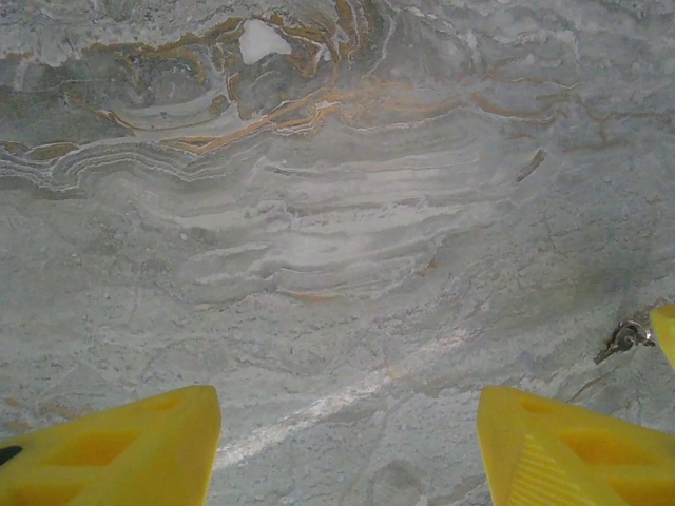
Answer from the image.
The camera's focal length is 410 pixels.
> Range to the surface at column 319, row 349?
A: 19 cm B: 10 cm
A
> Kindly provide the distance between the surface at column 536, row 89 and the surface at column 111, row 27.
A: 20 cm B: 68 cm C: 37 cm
A
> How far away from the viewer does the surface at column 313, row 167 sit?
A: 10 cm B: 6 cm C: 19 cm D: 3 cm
C
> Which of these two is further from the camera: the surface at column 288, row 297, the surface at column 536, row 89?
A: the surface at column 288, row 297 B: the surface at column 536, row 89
B
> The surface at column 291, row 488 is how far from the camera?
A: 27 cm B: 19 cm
B
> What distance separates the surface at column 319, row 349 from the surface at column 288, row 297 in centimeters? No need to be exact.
3 cm
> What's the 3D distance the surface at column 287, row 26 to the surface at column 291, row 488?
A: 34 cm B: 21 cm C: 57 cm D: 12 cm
B
